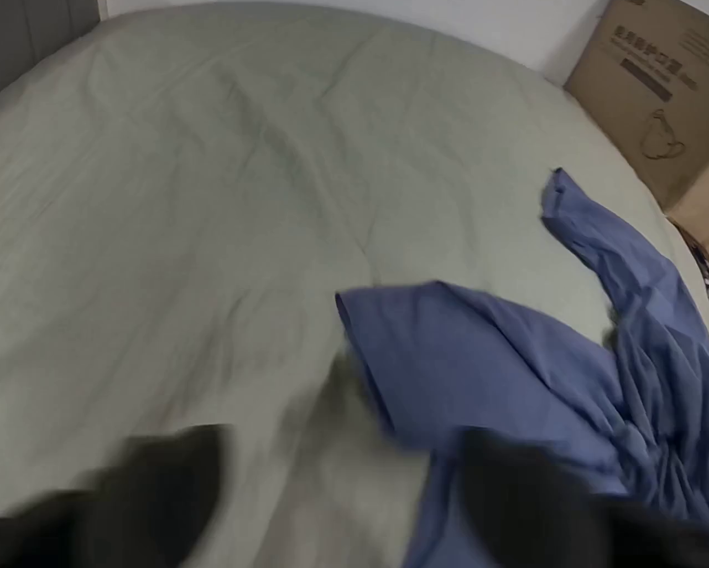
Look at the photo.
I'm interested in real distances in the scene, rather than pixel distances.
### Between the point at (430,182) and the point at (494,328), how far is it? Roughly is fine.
about 5 inches

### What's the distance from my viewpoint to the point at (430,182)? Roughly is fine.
about 10 inches

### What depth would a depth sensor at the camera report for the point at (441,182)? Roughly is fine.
about 10 inches

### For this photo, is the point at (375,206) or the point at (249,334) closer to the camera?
the point at (249,334)

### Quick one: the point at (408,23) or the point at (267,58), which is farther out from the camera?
the point at (408,23)

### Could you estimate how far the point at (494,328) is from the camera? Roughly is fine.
about 7 inches

